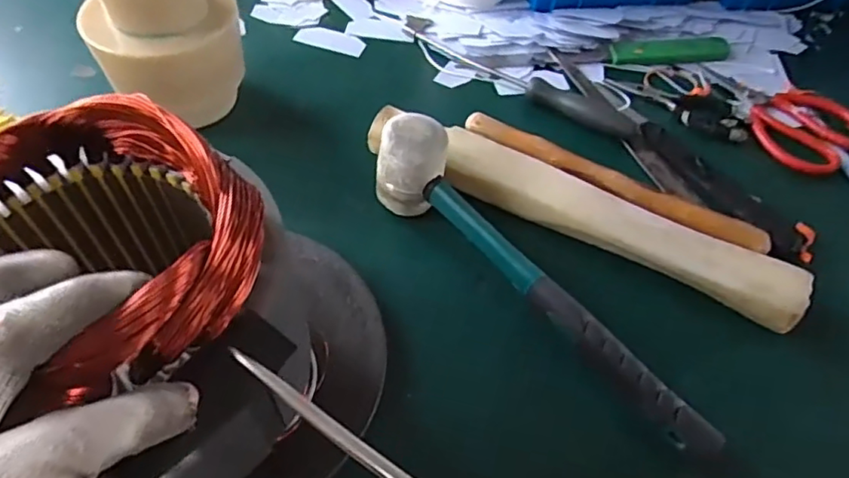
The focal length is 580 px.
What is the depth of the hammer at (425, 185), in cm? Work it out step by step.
Edge pixels: (384, 106), (704, 457)
Physical size across the line of sight ~ 31.1 cm
Apparent size = sqrt((704 - 384)**2 + (457 - 106)**2) = 475 px
Depth = focal length * physical size / apparent size = 580 * 31.1 / 475 = 38.0 cm
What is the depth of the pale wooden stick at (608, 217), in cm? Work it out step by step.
Edge pixels: (445, 158), (807, 306)
Physical size across the line of sight ~ 29.0 cm
Apparent size = sqrt((807 - 445)**2 + (306 - 158)**2) = 391 px
Depth = focal length * physical size / apparent size = 580 * 29.0 / 391 = 43.0 cm
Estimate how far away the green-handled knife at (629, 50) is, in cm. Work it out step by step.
Edge pixels: (548, 51), (730, 43)
Physical size across the line of sight ~ 18.0 cm
Apparent size = sqrt((730 - 548)**2 + (51 - 43)**2) = 182 px
Depth = focal length * physical size / apparent size = 580 * 18.0 / 182 = 57.4 cm
